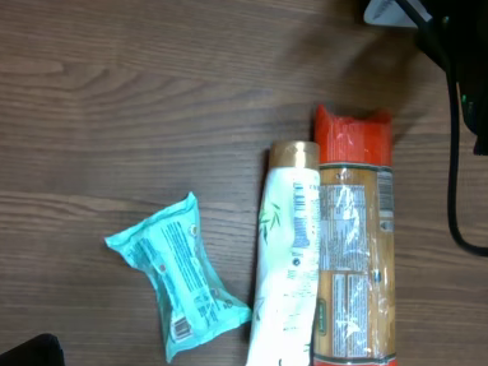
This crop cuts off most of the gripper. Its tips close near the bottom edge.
To reach the gold cap at x=291, y=153, the hand has to go right.
The lateral move that lines the hand up with the green packet at x=161, y=248 is 9.6 centimeters to the left.
Measured along the approach axis, the fingertips are short of the green packet at x=161, y=248 by 23.1 centimeters.
The along-axis distance from the fingertips to the gold cap at x=291, y=153 works out to 29.0 centimeters.
